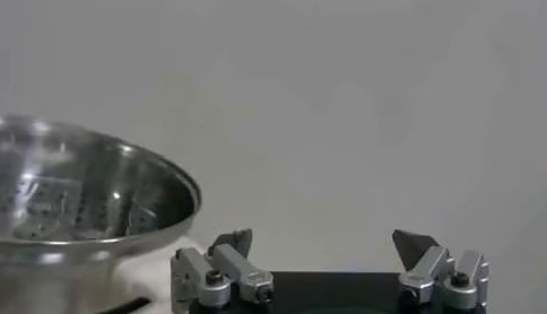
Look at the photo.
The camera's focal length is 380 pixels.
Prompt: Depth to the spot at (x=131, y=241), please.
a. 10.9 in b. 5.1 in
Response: a

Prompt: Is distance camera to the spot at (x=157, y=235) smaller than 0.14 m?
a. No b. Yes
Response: a

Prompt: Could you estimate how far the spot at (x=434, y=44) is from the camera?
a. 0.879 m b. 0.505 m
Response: b

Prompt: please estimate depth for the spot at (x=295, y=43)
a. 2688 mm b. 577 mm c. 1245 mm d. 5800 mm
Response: b

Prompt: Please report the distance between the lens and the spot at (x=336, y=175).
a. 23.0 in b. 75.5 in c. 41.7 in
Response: a

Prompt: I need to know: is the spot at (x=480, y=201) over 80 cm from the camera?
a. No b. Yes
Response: a

